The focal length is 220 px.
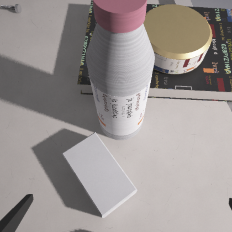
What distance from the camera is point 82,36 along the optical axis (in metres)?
0.325

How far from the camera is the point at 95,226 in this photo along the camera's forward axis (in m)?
0.218

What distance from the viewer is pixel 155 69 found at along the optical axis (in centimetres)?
26.3

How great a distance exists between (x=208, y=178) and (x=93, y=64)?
172 millimetres

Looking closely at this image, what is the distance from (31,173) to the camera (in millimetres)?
242

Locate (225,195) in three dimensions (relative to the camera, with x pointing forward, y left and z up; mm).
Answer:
(225, -114, -83)

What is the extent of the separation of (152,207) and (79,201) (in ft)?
0.241

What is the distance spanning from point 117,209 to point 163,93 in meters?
0.141

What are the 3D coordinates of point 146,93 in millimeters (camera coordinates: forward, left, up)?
(186, -26, 19)

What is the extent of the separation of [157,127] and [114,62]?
0.136m

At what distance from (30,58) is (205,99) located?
23.4 cm

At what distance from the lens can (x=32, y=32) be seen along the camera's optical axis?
1.082 ft

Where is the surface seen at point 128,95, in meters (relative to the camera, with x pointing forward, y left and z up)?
(0.169, -0.010, 0.015)

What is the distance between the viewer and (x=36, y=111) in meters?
0.274

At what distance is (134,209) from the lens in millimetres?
223

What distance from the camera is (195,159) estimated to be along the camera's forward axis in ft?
0.797

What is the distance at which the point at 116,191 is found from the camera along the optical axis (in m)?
0.208

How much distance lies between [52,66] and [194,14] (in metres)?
0.189
